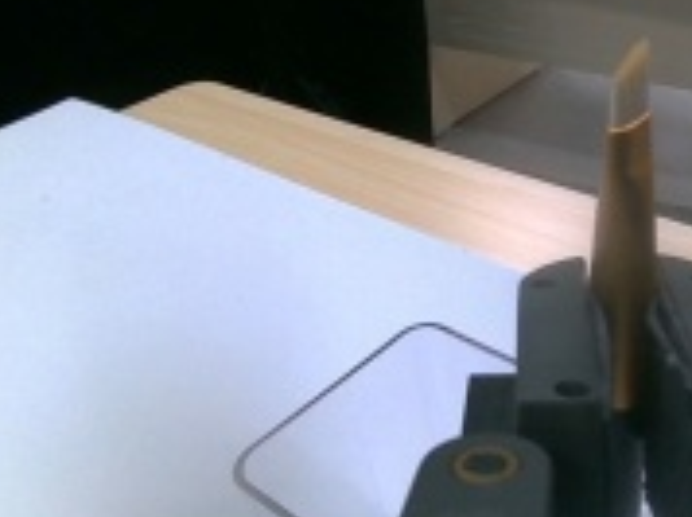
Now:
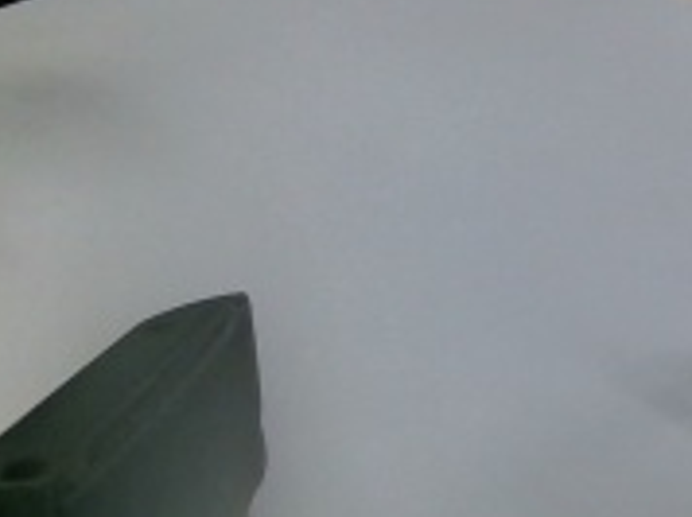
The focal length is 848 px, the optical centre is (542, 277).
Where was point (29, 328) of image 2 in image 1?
out of view
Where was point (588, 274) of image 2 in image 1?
out of view
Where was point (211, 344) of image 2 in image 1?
on the gripper
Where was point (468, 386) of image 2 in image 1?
out of view
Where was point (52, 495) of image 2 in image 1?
on the gripper
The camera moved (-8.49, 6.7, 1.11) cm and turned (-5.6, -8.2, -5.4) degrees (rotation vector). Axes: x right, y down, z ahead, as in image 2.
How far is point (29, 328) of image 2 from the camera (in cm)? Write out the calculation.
Match in image 1: out of view, so can't triangulate
Depth ~ 27.7 cm
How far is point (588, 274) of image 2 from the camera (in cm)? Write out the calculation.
Match in image 1: out of view, so can't triangulate
Depth ~ 27.4 cm
